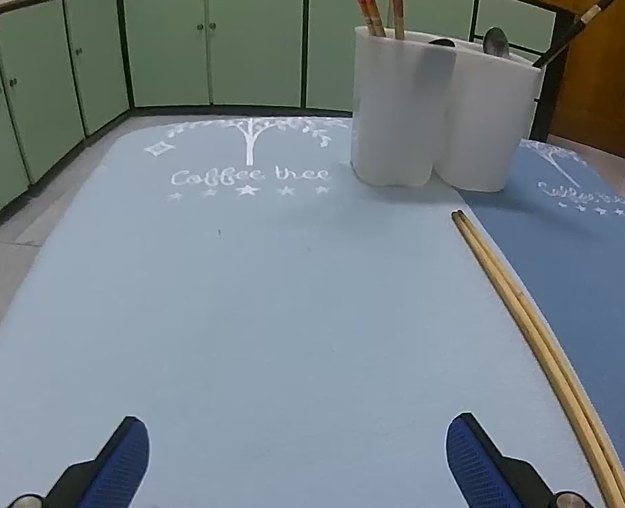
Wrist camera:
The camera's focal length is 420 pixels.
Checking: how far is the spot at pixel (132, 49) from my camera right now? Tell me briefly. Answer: The depth is 184.8 centimetres.
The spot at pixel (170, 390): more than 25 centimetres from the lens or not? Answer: No
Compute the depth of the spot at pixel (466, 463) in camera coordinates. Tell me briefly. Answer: Maybe 9.5 centimetres.
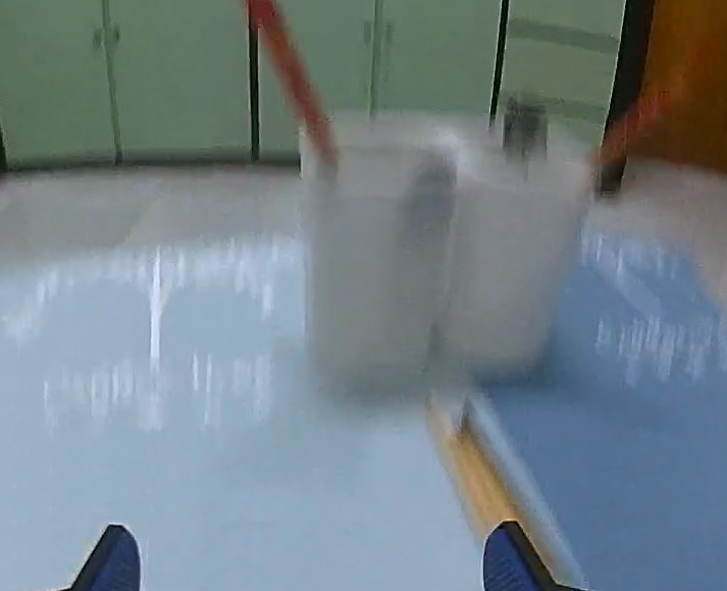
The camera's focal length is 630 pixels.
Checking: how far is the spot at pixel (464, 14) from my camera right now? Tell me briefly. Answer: The depth is 171.0 centimetres.
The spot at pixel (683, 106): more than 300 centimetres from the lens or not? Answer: No
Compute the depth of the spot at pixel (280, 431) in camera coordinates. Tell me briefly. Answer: Maybe 30.4 centimetres.
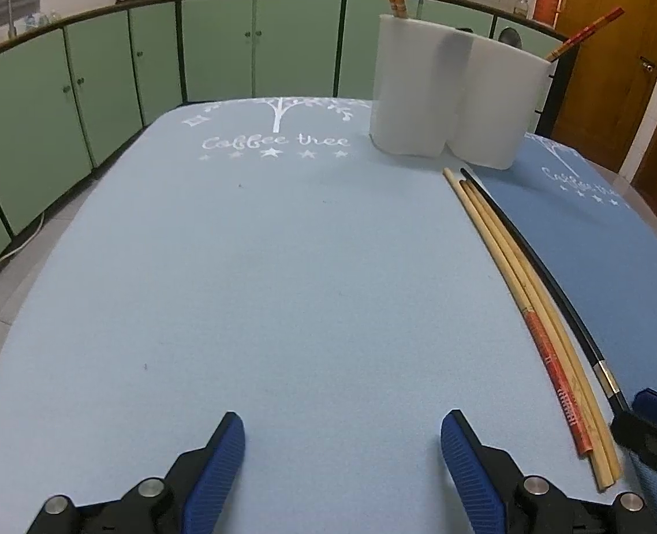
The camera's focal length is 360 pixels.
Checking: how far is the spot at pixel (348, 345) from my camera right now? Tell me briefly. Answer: The depth is 15.1 centimetres.
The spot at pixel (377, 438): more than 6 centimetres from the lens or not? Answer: Yes
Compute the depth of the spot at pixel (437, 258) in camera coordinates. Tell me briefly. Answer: Maybe 19.8 centimetres.
